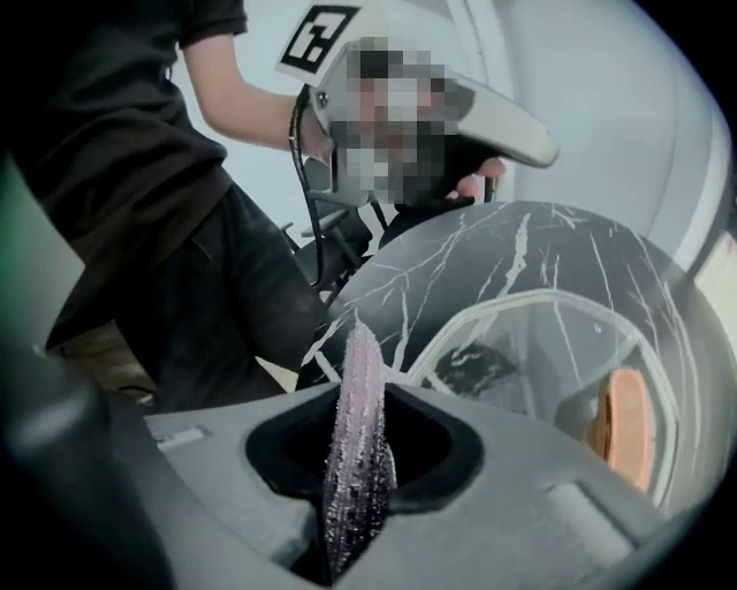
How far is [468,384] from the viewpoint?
129 millimetres

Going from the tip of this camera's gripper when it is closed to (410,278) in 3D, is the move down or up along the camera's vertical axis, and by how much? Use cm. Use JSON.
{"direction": "up", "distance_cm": 7.6}

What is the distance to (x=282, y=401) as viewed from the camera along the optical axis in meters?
0.068

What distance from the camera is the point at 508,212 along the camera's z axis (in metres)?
0.297

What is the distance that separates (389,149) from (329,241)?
0.808 meters

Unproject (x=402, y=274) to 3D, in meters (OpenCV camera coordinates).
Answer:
(0.047, -0.029, 0.249)

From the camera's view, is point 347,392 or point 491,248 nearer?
point 347,392

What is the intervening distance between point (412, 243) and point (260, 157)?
5.536ft

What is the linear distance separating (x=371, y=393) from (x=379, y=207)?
0.963 m

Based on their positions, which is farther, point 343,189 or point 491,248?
point 491,248

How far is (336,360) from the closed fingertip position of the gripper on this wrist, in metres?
0.086

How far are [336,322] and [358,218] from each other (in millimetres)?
826

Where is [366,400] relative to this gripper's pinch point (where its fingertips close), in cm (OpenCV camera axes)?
(0.5, 0.0, -2.7)

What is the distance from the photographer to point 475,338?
6.04 inches

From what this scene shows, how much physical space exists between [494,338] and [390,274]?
160 mm

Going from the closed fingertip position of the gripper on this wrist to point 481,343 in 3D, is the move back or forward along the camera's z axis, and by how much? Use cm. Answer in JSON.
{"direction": "forward", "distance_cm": 4.1}

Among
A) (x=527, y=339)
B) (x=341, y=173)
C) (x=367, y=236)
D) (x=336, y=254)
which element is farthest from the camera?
(x=367, y=236)

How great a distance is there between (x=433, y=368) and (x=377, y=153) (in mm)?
177

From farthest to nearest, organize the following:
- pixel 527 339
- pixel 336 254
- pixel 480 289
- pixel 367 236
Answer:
pixel 367 236, pixel 336 254, pixel 480 289, pixel 527 339

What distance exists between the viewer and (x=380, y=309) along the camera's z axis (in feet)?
0.708

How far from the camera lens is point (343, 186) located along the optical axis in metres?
0.118

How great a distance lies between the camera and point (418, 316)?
0.192 m

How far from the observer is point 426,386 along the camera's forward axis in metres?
0.139

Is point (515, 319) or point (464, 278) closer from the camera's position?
point (515, 319)

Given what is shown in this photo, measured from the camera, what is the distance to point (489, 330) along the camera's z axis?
0.153 meters

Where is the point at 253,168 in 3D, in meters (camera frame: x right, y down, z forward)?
(-1.036, -1.119, 1.171)

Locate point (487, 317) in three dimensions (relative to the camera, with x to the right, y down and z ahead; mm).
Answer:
(124, 24, 163)
